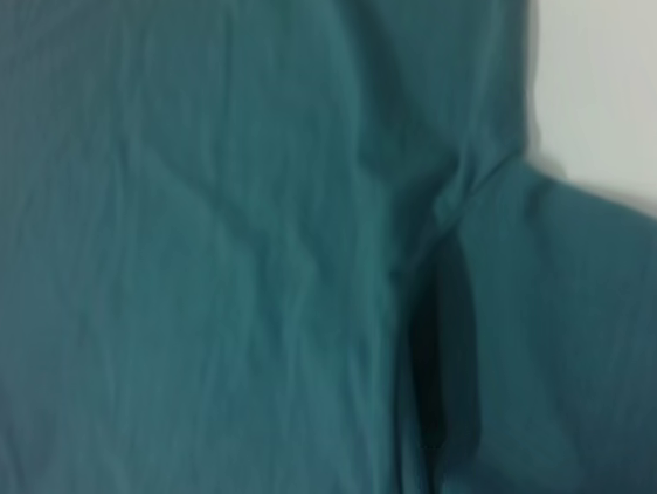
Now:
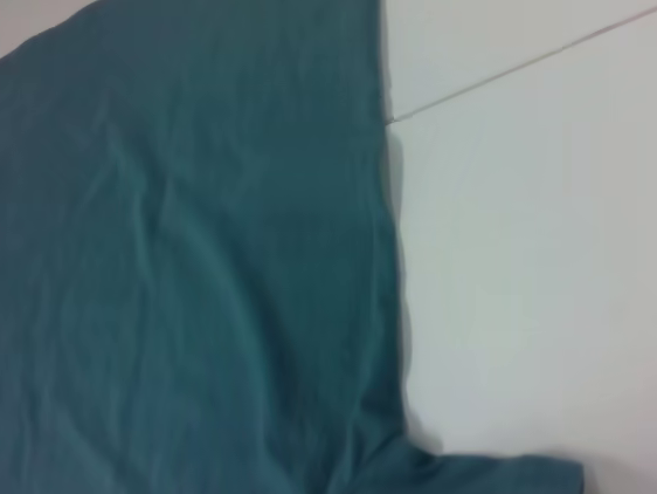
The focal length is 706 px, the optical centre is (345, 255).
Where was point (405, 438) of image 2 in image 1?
[523, 159]
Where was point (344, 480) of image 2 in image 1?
[452, 201]
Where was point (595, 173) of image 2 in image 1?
out of view
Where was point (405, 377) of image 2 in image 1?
[530, 89]
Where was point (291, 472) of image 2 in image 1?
[394, 195]
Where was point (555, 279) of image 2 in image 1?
out of view
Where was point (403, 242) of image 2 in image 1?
out of view
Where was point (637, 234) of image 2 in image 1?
out of view
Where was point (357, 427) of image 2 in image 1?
[469, 147]
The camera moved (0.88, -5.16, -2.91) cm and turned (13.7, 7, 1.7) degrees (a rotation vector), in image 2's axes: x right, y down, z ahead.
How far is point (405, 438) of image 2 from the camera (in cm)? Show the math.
In image 1: (523, 159)
Lens distortion: small
Corrected for the turn = (523, 159) rotated by (-13.7, -7, -1.7) degrees = (432, 325)
Parallax in y = 325 − 438 = -113 px
Pixels from centre = 325 − 255 = 70 px
Depth = (focal length × move down − pixels from centre × move ahead) ÷ parallax = (706 × (-5.16) − 70 × (-2.91)) ÷ (-113) = (-3642.96 − (-203.7)) ÷ (-113) = -3439.26 ÷ (-113) = 30.4 cm
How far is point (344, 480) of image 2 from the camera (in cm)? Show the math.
In image 1: (452, 201)
Lens distortion: small
Corrected for the turn = (452, 201) rotated by (-13.7, -7, -1.7) degrees = (366, 369)
Parallax in y = 369 − 480 = -111 px
Pixels from centre = 369 − 255 = 114 px
Depth = (focal length × move down − pixels from centre × move ahead) ÷ parallax = (706 × (-5.16) − 114 × (-2.91)) ÷ (-111) = (-3642.96 − (-331.74)) ÷ (-111) = -3311.22 ÷ (-111) = 29.8 cm
